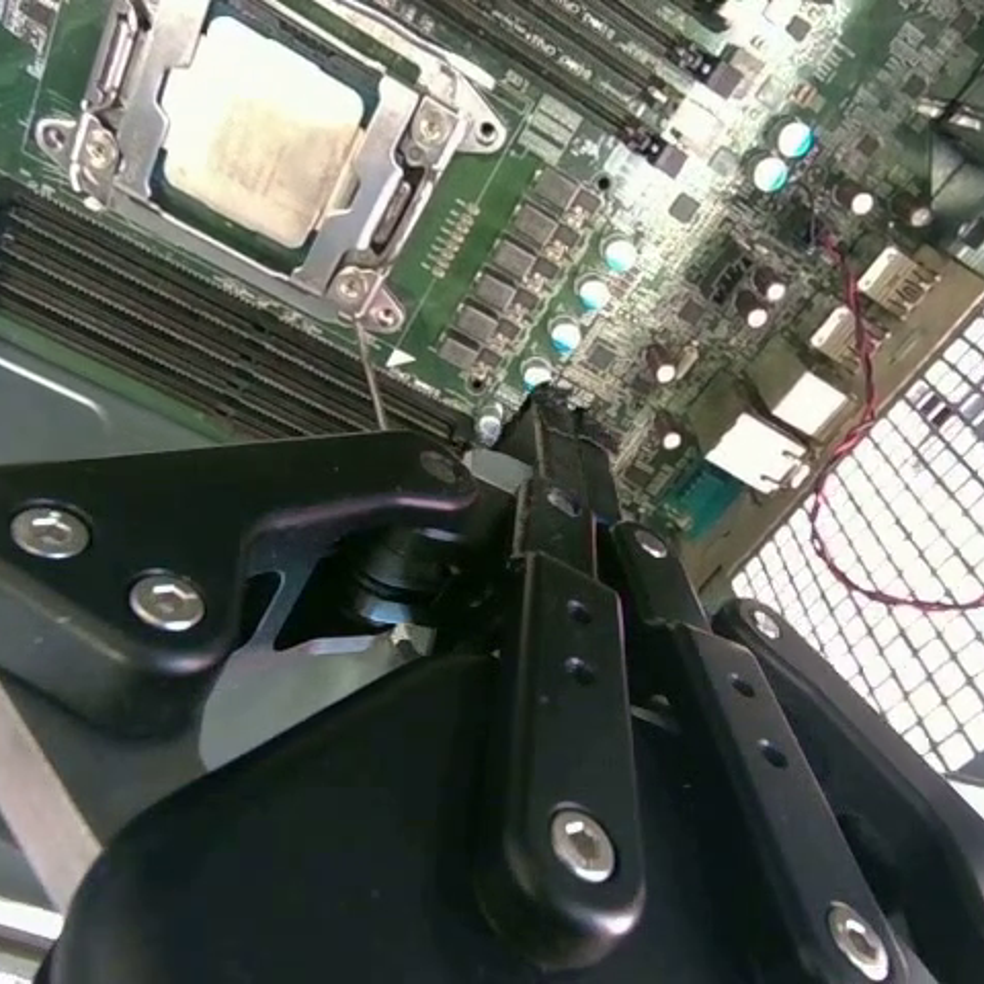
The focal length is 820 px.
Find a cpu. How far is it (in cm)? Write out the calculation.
Position in the image: (267, 126)
Edge pixels: (170, 83), (338, 178)
Size in the image = √((338 − 170)² + (178 − 83)²) = 193 px
Real size ≈ 4.4 cm
Distance from the camera = focal length × real size / size in the image = 820 × 4.4 / 193 = 18.7 cm
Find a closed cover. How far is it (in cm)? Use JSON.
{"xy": [384, 206], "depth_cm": 20.6}
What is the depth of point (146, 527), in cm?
7.6
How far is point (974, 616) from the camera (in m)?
0.153
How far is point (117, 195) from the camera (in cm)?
20.8
